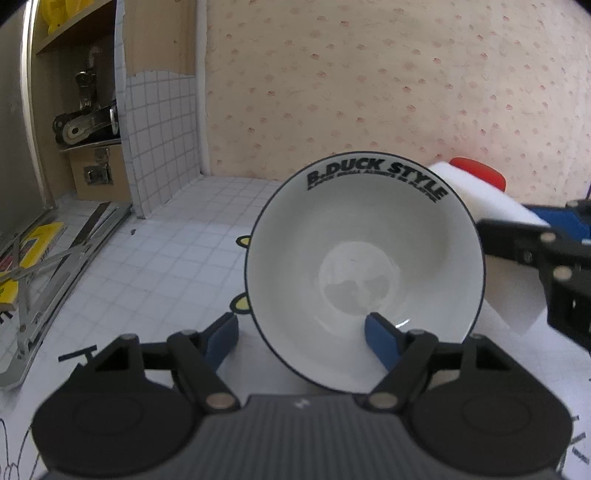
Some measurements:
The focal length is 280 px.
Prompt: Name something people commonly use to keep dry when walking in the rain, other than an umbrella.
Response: A raincoat

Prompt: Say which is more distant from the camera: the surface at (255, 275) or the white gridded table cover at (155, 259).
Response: the white gridded table cover at (155, 259)

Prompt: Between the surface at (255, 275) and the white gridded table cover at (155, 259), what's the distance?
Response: 14.4 cm

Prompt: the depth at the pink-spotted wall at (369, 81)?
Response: 27.0 cm

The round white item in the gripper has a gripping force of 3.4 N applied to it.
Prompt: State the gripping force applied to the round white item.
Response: The gripping force applied to it is 3.4 N.

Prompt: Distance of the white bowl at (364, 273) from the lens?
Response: 15.9 cm

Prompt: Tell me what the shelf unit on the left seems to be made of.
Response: It seems to be made of light-coloured wood or plywood.

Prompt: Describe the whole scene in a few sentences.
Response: A black two-fingered gripper holds a piece of white tableware with a dark rim over a white gridded surface. Behind it is a pale wall with small reddish spots, and a wooden shelf unit with metal items stands on the left. Another dark gripper-like part with a bit of blue comes in from the right, near a white object and something red.

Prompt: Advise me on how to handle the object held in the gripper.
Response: Grip it gently but securely by the rim and avoid knocking it, since its glossy surface could chip.

